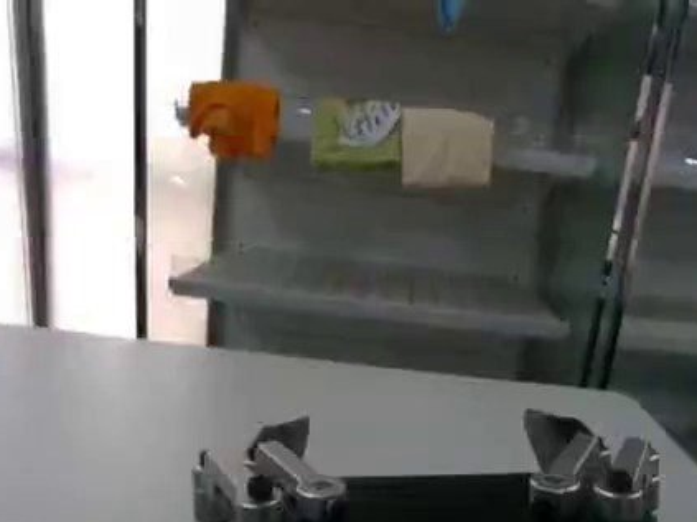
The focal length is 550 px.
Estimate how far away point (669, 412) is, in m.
1.61
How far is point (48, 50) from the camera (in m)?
1.66
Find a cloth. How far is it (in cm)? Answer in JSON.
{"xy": [447, 135], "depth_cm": 113.5}
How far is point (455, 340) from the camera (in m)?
1.60
